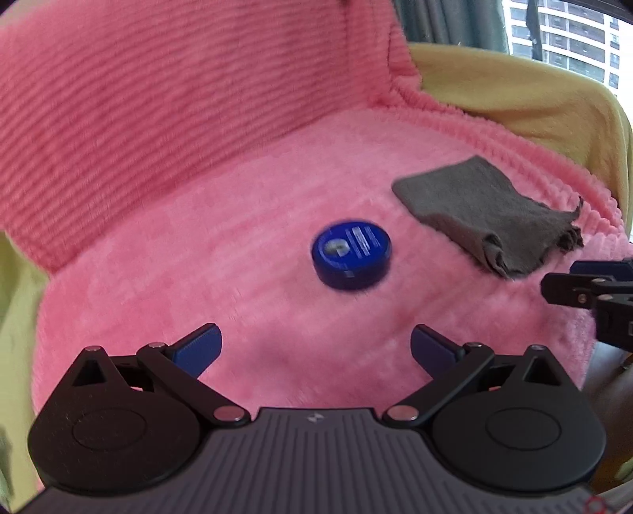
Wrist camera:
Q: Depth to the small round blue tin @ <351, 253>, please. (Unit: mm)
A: Approximately 229 mm
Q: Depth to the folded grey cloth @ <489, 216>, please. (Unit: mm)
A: Approximately 244 mm
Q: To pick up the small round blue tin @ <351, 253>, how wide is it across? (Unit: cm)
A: Approximately 6.2 cm
